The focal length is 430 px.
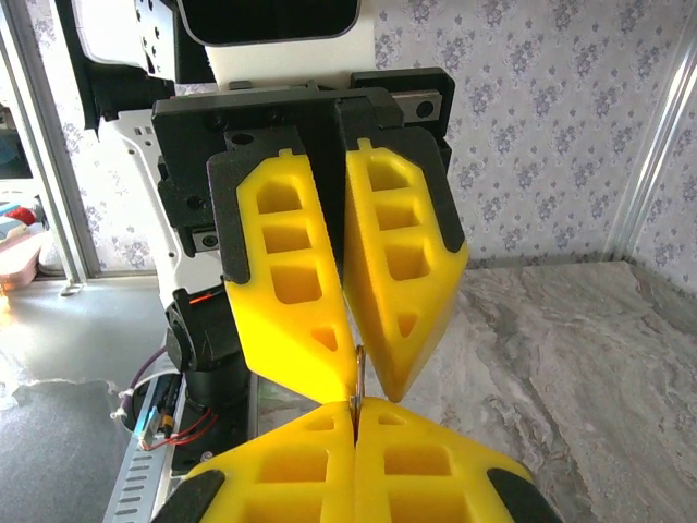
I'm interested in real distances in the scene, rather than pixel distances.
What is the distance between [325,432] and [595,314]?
2.333 feet

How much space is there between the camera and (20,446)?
424 millimetres

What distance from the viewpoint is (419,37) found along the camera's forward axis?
2.084ft

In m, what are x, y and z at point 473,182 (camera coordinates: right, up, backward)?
(0.222, 0.143, -0.764)

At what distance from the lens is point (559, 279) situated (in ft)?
2.50

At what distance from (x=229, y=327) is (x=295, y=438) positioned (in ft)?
1.18

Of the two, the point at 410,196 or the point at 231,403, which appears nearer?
the point at 410,196

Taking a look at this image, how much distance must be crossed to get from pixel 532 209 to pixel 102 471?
0.78 meters

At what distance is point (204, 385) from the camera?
438 mm

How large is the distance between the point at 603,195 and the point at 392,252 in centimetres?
87.8

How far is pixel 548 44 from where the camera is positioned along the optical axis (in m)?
0.67

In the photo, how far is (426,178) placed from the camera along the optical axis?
11.4 cm

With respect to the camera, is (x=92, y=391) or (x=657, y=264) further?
(x=657, y=264)

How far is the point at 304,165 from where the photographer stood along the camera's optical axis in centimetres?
11.1

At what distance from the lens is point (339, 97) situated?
5.02 inches

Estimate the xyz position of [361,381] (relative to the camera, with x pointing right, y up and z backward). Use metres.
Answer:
(0.002, -0.026, -0.092)

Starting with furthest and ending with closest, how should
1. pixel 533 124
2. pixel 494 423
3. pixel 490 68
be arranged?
pixel 533 124 > pixel 490 68 > pixel 494 423
